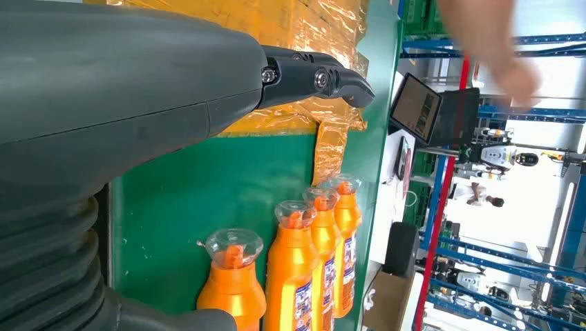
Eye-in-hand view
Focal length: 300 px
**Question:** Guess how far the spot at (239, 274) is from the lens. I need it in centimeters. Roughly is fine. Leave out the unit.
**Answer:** 32

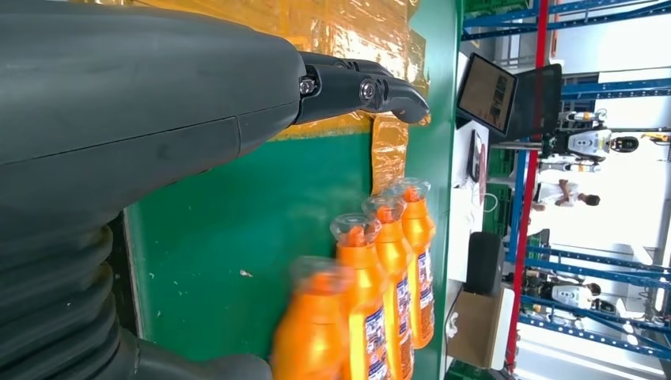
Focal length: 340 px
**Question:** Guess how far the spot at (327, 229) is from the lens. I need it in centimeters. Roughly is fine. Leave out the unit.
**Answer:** 43

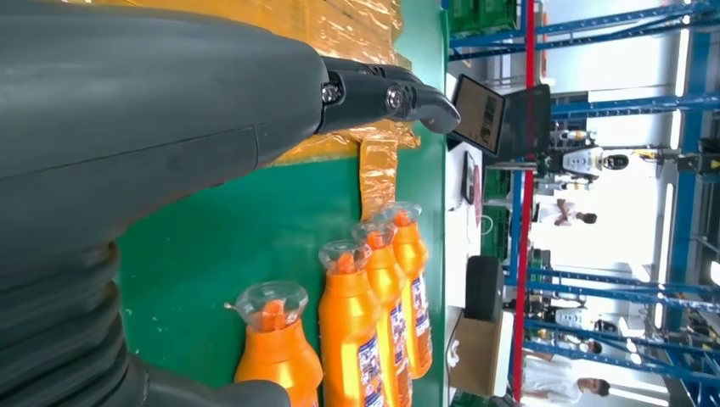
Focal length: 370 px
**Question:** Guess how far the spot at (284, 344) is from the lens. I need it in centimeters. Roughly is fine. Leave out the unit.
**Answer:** 32

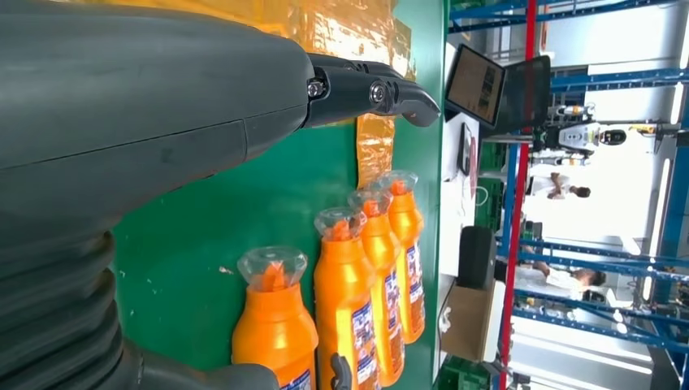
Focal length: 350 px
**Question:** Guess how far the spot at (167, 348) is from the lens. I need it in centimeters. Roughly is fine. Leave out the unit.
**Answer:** 27

